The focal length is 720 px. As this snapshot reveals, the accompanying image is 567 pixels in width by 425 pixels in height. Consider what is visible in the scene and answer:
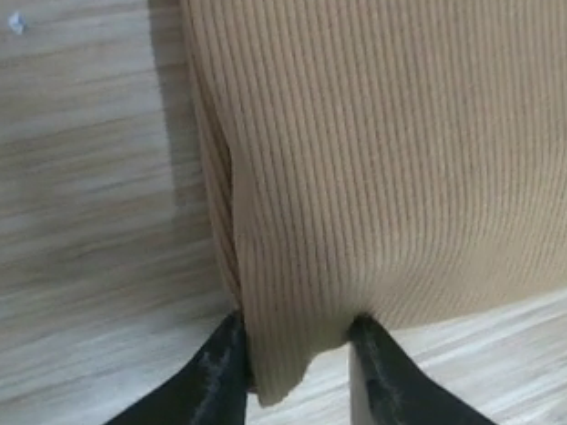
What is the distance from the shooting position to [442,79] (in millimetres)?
138

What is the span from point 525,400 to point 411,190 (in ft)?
0.336

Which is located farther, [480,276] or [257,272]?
[480,276]

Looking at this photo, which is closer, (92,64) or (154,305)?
(92,64)

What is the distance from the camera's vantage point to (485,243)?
0.154 m

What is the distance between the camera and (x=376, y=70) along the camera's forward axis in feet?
0.432

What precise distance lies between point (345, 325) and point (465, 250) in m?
0.031

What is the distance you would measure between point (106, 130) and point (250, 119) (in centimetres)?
2.4

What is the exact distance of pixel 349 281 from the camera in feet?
0.472

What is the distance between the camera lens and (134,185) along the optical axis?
12.8cm

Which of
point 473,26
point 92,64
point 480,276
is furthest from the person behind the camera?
point 480,276

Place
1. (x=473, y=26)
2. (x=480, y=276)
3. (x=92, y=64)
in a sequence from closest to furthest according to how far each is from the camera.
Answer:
(x=92, y=64) < (x=473, y=26) < (x=480, y=276)

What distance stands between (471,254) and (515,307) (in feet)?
0.140

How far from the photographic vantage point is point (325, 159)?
0.133m

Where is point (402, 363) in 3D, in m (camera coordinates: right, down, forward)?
(0.019, 0.024, 0.110)

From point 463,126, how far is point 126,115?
0.066 meters

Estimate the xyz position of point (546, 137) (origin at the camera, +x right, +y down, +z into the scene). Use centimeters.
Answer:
(5.6, -1.6, 15.2)

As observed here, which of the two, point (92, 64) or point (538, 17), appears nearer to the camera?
point (92, 64)

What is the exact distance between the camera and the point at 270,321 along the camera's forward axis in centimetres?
14.2

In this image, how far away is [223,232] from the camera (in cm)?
13.7

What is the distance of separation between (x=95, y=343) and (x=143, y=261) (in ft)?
0.063

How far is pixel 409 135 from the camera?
0.456 feet

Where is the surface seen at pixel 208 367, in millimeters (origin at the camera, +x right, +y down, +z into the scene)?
(-11, 24, 109)
